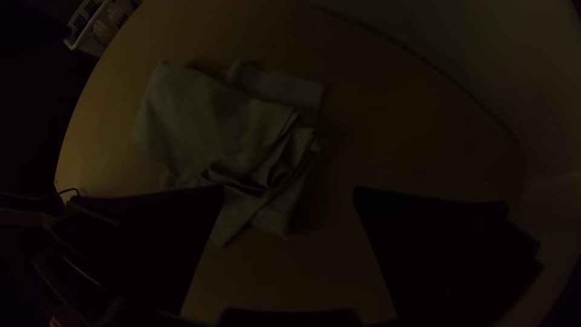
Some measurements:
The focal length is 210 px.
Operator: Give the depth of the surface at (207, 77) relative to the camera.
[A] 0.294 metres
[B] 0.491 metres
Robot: A
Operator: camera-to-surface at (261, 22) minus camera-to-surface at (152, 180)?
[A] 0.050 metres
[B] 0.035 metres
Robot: A
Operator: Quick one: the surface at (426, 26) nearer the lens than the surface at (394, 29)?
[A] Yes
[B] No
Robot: A
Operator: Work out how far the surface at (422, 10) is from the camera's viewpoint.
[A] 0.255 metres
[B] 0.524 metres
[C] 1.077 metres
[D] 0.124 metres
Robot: A
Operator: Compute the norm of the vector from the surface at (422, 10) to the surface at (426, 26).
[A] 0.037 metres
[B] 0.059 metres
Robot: A
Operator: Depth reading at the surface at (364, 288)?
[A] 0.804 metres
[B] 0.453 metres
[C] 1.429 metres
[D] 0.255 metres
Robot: D
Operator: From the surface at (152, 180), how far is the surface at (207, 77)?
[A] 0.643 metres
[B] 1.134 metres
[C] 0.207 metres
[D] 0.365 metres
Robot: C
